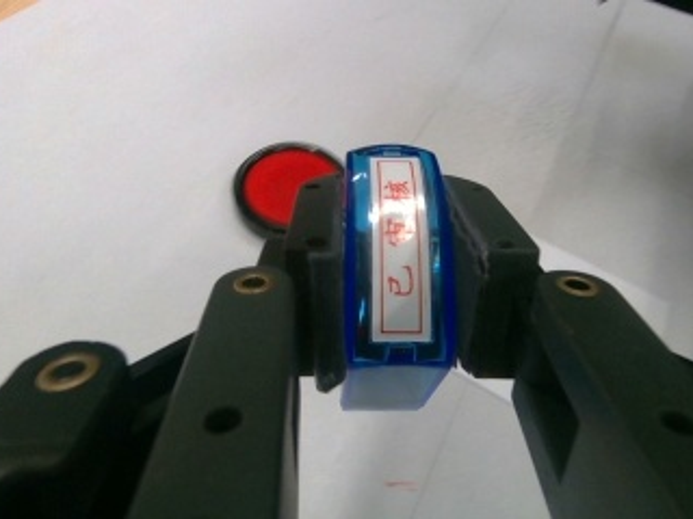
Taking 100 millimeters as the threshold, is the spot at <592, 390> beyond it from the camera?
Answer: no
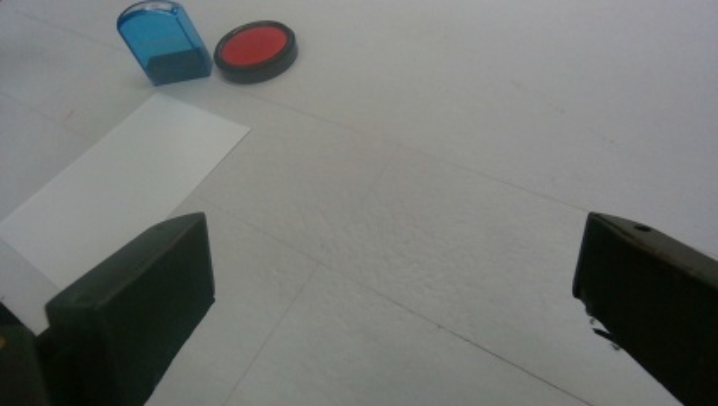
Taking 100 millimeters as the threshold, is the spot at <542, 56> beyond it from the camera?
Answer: yes
